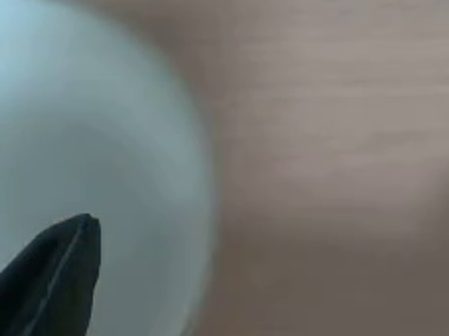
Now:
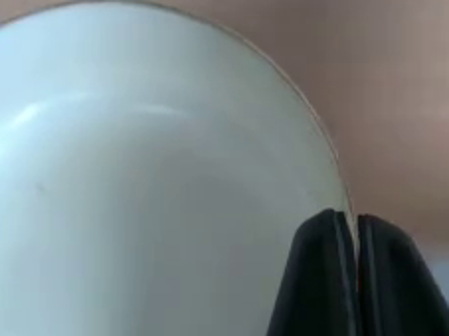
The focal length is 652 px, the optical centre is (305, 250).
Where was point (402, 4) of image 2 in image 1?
[303, 249]
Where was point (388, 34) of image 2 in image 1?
[289, 291]
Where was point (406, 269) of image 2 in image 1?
on the gripper
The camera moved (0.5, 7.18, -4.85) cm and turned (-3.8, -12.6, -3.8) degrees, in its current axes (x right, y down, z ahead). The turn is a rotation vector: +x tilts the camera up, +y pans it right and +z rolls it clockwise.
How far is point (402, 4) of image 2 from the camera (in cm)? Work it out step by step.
Same point in image 1: (303, 249)
Lens distortion: small
Without the rotation = (303, 249) rotated by (3.8, 12.6, 3.8) degrees = (450, 210)
Shift in y = 210 - 4 = 206 px
Pixels from centre = 210 - 250 = -40 px
Depth = (focal length · move down - pixels from centre · move ahead) / shift = (652 · 7.18 - (-40) · (-4.85)) / 206 = (4681.36 - 194) / 206 = 4487.36 / 206 = 21.8 cm
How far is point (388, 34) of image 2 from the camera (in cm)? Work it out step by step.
Same point in image 1: (289, 291)
Lens distortion: small
Without the rotation = (289, 291) rotated by (3.8, 12.6, 3.8) degrees = (433, 252)
Shift in y = 252 - 34 = 218 px
Pixels from centre = 252 - 250 = 2 px
Depth = (focal length · move down - pixels from centre · move ahead) / shift = (652 · 7.18 - 2 · (-4.85)) / 218 = (4681.36 - (-9.7)) / 218 = 4691.06 / 218 = 21.5 cm
